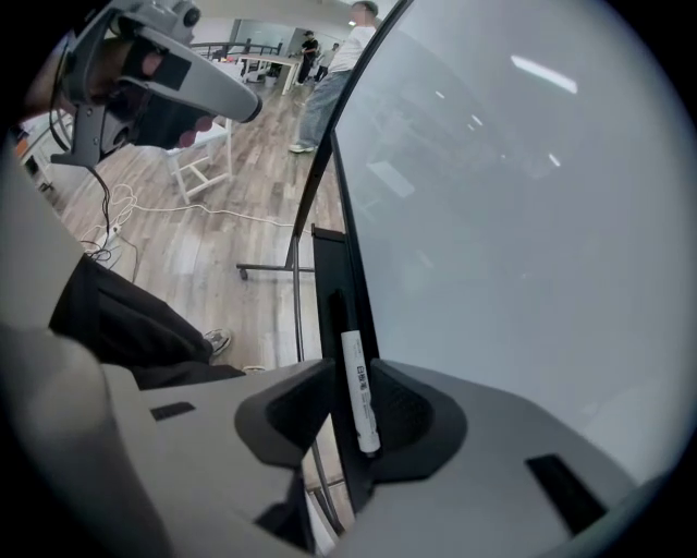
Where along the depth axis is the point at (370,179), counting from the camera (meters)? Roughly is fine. 0.16 meters
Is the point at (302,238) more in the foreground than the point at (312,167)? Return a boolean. false
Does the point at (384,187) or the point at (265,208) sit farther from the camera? the point at (265,208)
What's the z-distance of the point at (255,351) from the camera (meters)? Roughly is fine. 0.77 meters
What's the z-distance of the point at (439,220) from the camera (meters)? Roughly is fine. 0.09 meters
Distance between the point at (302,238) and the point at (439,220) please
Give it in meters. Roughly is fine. 1.19 meters
